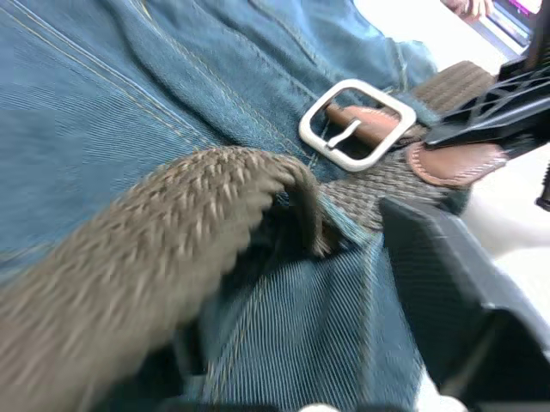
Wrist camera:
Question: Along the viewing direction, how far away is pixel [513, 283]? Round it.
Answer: Around 0.07 m.

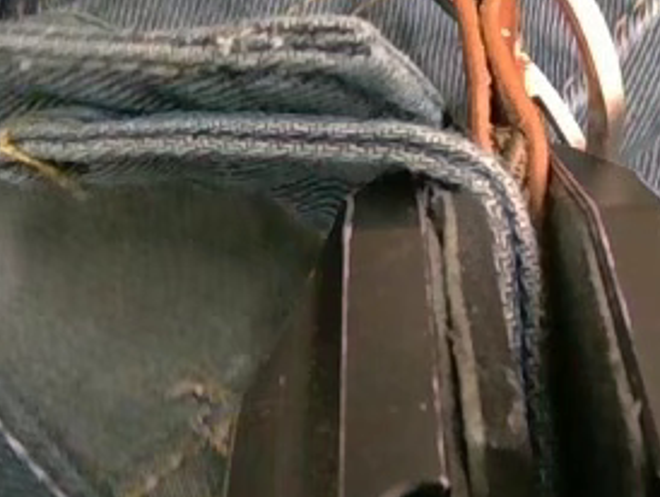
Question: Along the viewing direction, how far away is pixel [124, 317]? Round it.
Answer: Around 0.12 m.

